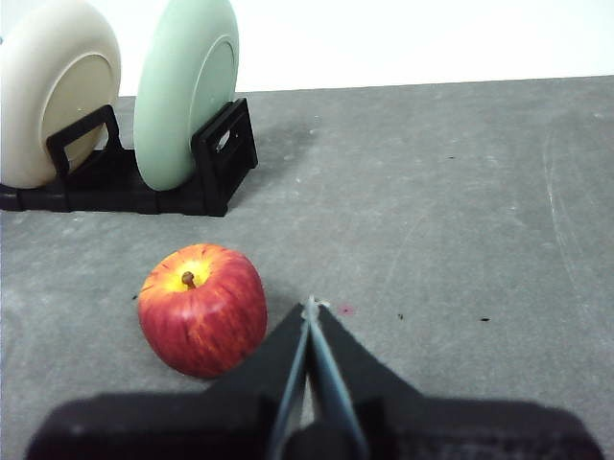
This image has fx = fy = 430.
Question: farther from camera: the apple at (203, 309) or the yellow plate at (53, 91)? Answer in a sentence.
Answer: I'd go with the yellow plate.

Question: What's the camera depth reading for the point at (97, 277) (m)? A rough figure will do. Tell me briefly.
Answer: Estimated at 0.35 m.

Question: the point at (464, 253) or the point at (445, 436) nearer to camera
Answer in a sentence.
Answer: The point at (445, 436) is nearer the lens.

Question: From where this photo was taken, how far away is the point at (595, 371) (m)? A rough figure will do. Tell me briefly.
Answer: Maybe 0.24 m.

